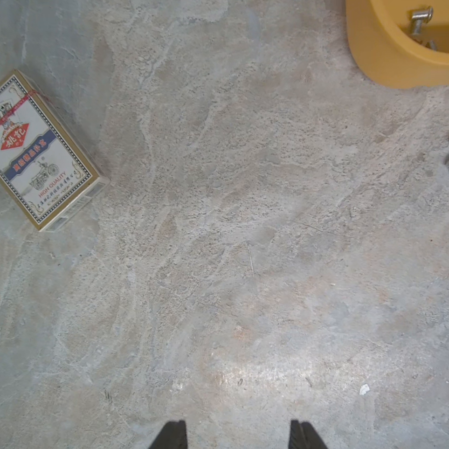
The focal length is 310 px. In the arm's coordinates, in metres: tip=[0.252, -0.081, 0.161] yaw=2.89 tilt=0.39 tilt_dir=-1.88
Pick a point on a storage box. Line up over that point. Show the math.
Storage box: at (10, 127)
Where the gripper would land: (239, 304)
Error right in the image: about -0.155 m
Error up in the image: about 0.119 m
Image right, in the arm's axes = (cos(yaw), sin(yaw)) = (cos(2.89), sin(2.89)) = (-0.969, 0.249)
Image up, in the arm's axes = (-sin(yaw), cos(yaw)) = (-0.249, -0.969)
Move = error right * image right + error up * image up = -0.155 * (-0.969, 0.249) + 0.119 * (-0.249, -0.969) = (0.121, -0.154) m
New position = tip + move = (0.252, -0.081) + (0.121, -0.154) = (0.373, -0.235) m
Length of the move = sqrt(0.121^2 + (-0.154)^2) = 0.196 m
Lined up before moving (within 0.02 m)? 0.196 >= 0.02, so no
